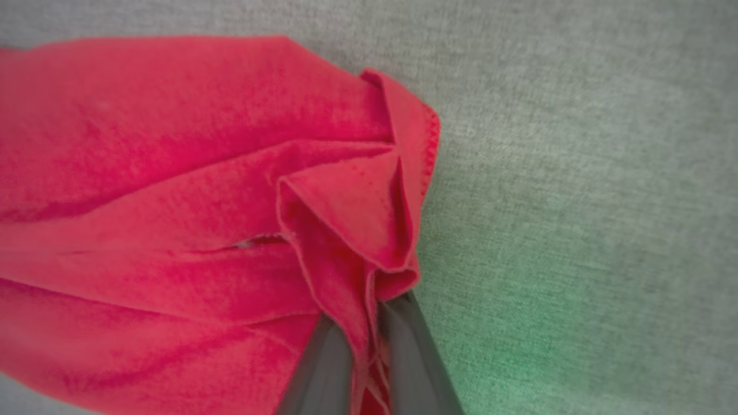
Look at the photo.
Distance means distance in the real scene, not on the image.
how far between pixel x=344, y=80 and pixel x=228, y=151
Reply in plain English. Straight line: 39 millimetres.
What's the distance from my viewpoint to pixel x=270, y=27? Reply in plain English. The depth is 87 millimetres.
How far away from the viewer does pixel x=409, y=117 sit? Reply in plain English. It's roughly 74 millimetres from the lens.
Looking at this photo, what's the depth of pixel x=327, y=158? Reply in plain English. Its depth is about 77 millimetres.
